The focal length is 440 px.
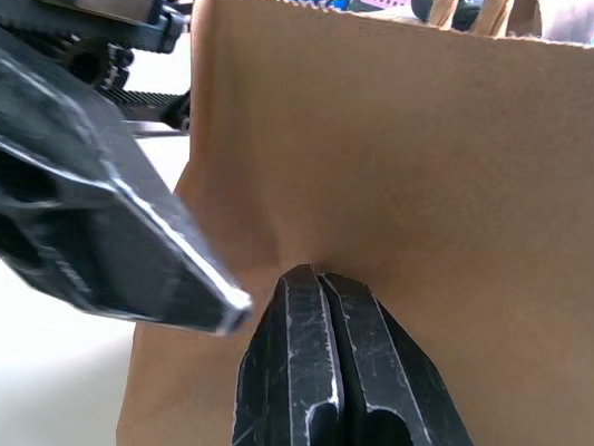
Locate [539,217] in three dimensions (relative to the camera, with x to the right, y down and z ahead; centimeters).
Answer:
(4.1, -0.1, 7.5)

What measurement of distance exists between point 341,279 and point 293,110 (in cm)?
3.5

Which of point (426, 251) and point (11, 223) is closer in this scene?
point (11, 223)

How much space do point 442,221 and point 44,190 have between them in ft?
0.217

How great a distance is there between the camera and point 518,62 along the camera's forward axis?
2.78 inches

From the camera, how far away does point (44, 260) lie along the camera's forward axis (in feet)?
0.205

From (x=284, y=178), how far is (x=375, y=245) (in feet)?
0.078

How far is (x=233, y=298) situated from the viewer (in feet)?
0.222

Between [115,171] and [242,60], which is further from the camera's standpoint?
[242,60]

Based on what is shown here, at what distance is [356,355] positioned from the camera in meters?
0.064

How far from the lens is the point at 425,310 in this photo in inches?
3.52

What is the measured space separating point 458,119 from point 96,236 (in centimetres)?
6.1

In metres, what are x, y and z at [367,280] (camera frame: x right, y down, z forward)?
(0.015, 0.012, 0.094)

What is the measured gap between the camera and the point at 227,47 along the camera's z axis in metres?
0.099

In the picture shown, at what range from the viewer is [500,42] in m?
0.070

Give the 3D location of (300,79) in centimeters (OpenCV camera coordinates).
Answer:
(0.1, -2.8, 8.6)

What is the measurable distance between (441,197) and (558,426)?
0.047 m

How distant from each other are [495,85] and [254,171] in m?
0.050

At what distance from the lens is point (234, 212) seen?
10.3 cm

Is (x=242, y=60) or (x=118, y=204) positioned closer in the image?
(x=118, y=204)

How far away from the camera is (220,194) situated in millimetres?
103
